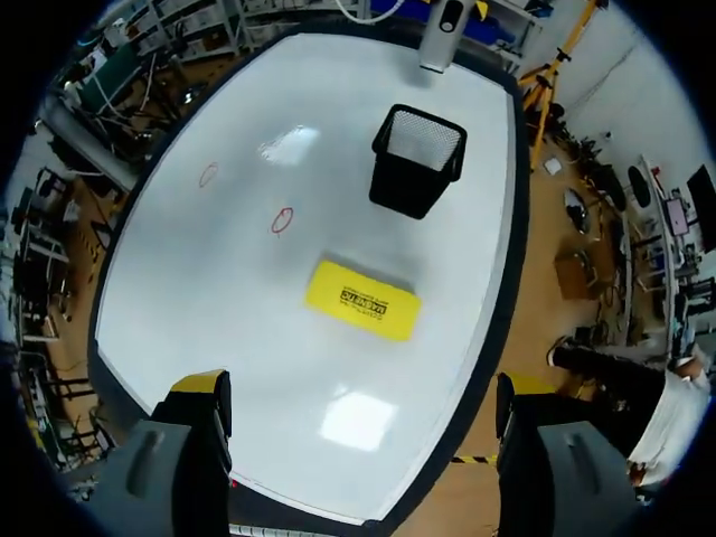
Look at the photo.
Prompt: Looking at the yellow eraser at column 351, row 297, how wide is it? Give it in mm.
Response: 47

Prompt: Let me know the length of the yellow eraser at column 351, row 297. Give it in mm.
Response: 111

